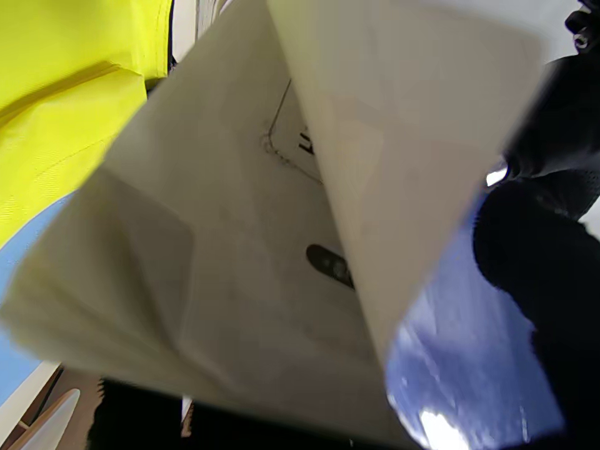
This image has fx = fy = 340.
Along the viewing direction, how far away is the spot at pixel (44, 167)?
1: 4.0cm
2: 8.7cm
3: 18.8cm
3
Along the viewing direction, how far away is the spot at pixel (85, 84)?
1: 31.7cm
2: 19.3cm
2
Does the spot at pixel (2, 157) appear deeper in the image than the spot at pixel (124, 24)?
1: No
2: Yes
1
How far is the spot at pixel (33, 174) from me, looking through this camera?
1: 9.2cm
2: 4.6cm
3: 36.5cm
4: 18.3cm
4
Please report the distance between the lens and the spot at pixel (50, 102).
1: 8.1cm
2: 17.6cm
3: 3.7cm
2
i need the depth for the spot at pixel (14, 254)
1: 4.4cm
2: 20.0cm
3: 42.6cm
4: 9.4cm
2
Estimate the real-world distance between the spot at pixel (33, 174) and the spot at pixel (44, 167).
0.7cm
